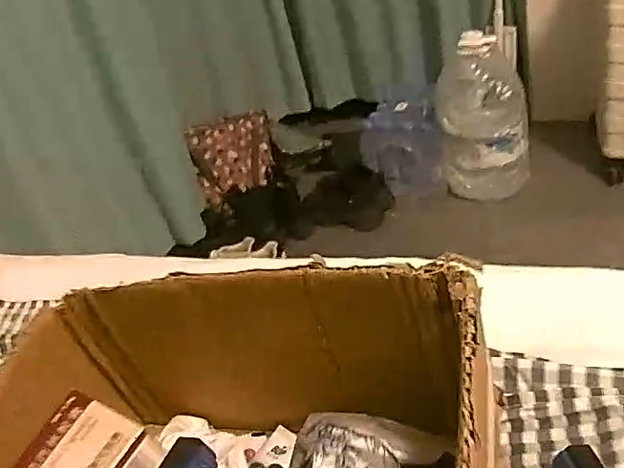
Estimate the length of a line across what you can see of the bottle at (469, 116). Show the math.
Physical size ≈ 25.0 cm
Edge pixels: (438, 120), (526, 110)
Size in pixels = √((526 - 438)² + (120 - 110)²) = 89 px
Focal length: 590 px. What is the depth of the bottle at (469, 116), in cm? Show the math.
Distance = focal length × physical size / size in pixels = 590 × 25.0 / 89 = 165.7 cm
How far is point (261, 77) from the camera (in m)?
1.88
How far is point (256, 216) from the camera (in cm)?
162.6
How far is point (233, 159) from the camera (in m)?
1.69
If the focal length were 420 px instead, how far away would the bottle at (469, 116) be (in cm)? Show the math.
Distance = focal length × physical size / size in pixels = 420 × 25.0 / 89 = 118.0 cm
